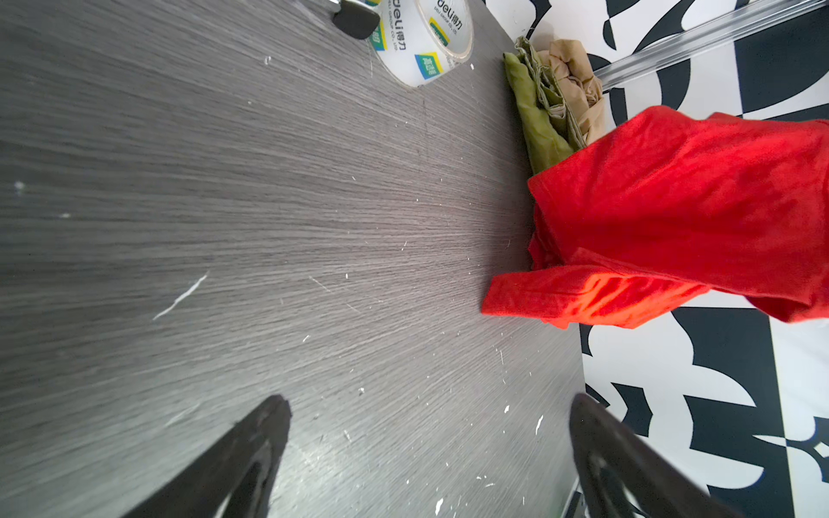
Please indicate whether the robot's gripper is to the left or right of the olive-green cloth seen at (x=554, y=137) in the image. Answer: left
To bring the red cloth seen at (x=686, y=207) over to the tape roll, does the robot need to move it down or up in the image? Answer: up
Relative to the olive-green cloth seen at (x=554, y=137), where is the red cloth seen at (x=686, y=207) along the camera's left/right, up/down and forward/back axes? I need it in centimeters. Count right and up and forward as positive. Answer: (7.1, -10.8, -12.4)
